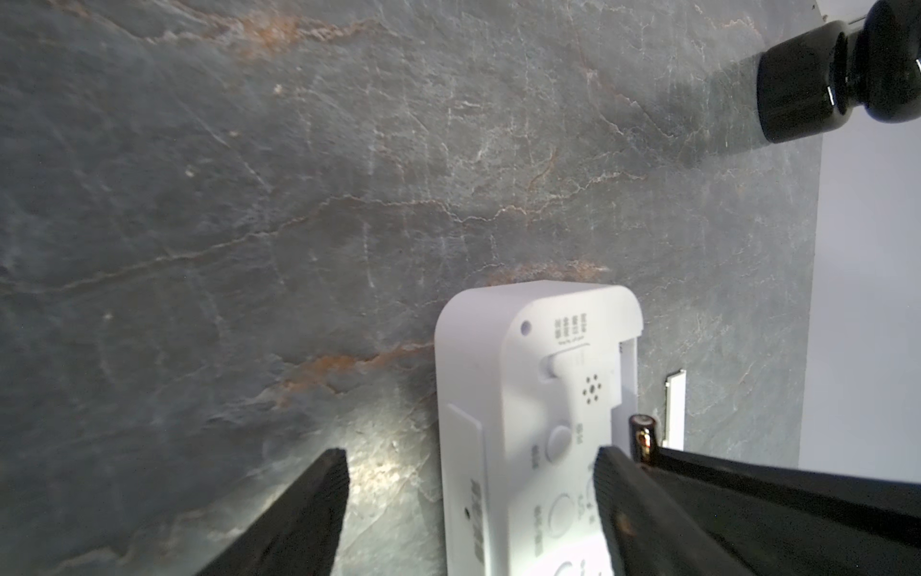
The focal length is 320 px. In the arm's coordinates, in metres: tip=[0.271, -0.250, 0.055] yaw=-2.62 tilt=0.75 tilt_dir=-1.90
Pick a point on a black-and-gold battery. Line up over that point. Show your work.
Black-and-gold battery: pixel (643, 434)
Where the gripper would land: (408, 421)
Offset right in the picture ≈ 0.058 m
Offset up in the picture ≈ 0.002 m
Picture right, in the arm's axes = (cos(yaw), sin(yaw)) = (cos(-2.62), sin(-2.62)) = (-0.867, -0.498)
Picture up, in the arm's axes = (-sin(yaw), cos(yaw)) = (0.498, -0.867)
Move = offset right * picture right + offset up * picture up = 0.058 * (-0.867, -0.498) + 0.002 * (0.498, -0.867) = (-0.049, -0.031) m
Target = tip + move = (0.271, -0.250) + (-0.049, -0.031) = (0.222, -0.281) m
Length of the move = sqrt((-0.049)^2 + (-0.031)^2) = 0.058 m
Lined up already (within 0.02 m)? 0.058 >= 0.02, so no
